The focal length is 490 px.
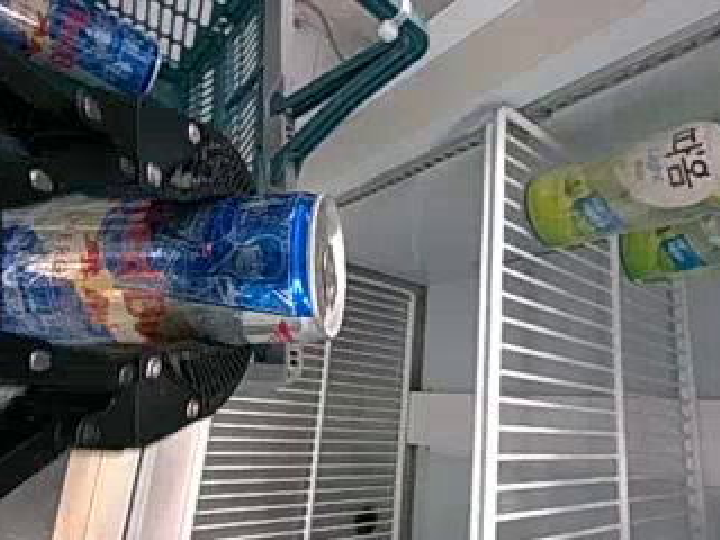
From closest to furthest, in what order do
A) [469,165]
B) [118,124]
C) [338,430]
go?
[118,124]
[469,165]
[338,430]

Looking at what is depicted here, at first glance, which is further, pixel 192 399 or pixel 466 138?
pixel 466 138

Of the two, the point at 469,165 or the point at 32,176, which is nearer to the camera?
the point at 32,176

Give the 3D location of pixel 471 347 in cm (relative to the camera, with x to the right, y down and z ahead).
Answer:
(17.1, 11.9, 73.6)

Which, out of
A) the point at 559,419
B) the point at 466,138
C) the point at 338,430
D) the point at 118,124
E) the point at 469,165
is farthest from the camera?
the point at 338,430

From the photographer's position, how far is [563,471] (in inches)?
20.79

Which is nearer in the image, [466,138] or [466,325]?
[466,138]

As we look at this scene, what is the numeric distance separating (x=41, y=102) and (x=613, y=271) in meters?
0.410

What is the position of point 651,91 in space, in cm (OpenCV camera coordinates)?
(19.9, -12.3, 31.4)

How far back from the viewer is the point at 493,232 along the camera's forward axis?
1.024 ft

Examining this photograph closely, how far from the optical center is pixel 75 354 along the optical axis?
11.6 cm

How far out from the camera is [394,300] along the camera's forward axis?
0.803 m

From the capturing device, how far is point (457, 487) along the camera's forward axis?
27.32 inches

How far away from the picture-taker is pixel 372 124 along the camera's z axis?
0.393 meters

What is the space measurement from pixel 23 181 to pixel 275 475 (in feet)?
1.989

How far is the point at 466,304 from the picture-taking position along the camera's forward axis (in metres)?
0.760

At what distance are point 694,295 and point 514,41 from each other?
388 mm

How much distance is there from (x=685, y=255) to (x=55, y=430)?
424 millimetres

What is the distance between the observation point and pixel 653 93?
315mm

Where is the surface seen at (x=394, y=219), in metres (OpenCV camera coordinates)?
(0.042, -0.059, 0.567)

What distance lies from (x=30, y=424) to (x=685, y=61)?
0.364 m

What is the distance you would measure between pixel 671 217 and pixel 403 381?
0.569 m

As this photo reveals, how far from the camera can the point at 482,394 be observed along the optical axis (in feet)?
0.937
